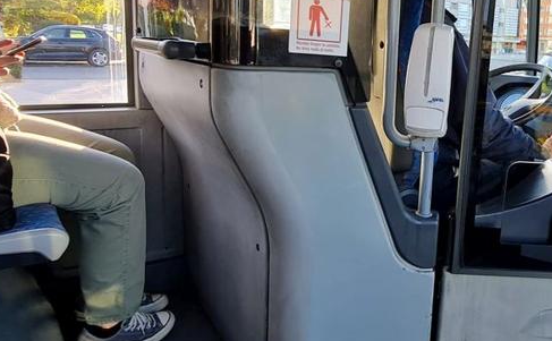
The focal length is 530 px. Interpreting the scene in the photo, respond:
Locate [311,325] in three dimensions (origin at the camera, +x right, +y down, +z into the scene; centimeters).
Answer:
(10, 42, 149)

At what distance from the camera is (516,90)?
289cm

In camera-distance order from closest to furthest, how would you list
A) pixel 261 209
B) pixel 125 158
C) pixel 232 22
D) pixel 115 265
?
pixel 232 22, pixel 261 209, pixel 115 265, pixel 125 158

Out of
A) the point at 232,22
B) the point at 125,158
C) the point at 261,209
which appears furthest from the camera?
the point at 125,158

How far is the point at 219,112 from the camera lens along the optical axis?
4.30 feet

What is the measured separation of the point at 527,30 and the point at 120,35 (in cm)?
167

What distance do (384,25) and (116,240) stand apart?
1069mm

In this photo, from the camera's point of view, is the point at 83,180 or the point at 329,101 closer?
the point at 329,101

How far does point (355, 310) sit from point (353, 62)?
68cm

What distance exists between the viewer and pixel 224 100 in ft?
4.22

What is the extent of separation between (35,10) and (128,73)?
421 millimetres

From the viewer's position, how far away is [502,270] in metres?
1.47

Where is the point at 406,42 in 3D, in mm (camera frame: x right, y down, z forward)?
(393, -386, 1548)

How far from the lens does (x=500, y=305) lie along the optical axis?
4.83ft

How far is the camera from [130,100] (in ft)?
7.95

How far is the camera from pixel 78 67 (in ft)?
7.75

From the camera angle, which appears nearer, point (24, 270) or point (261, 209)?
point (261, 209)

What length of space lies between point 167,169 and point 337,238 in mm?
1202

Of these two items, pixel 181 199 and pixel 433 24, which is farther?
pixel 181 199

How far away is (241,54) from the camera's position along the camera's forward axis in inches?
49.2

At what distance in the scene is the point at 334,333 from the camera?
1.50 meters

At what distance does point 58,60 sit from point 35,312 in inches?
40.9

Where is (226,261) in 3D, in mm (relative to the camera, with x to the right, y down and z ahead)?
(-161, 304, 1888)
